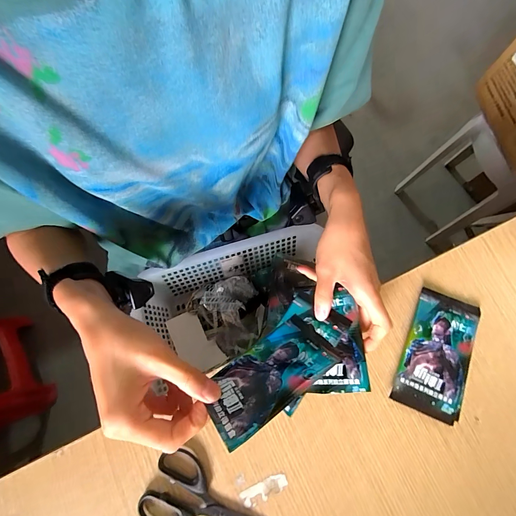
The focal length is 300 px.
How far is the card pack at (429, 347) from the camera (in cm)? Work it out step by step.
Edge pixels: (456, 299), (422, 413)
Actual size: about 14.1 cm
Apparent size = sqrt((456 - 422)^2 + (413 - 299)^2) = 119 px
Depth = focal length * actual size / apparent size = 300 * 14.1 / 119 = 35.5 cm
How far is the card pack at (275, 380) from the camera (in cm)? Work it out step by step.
Edge pixels: (218, 433), (341, 331)
Actual size: about 14.1 cm
Apparent size = sqrt((341 - 218)^2 + (433 - 331)^2) = 160 px
Depth = focal length * actual size / apparent size = 300 * 14.1 / 160 = 26.4 cm
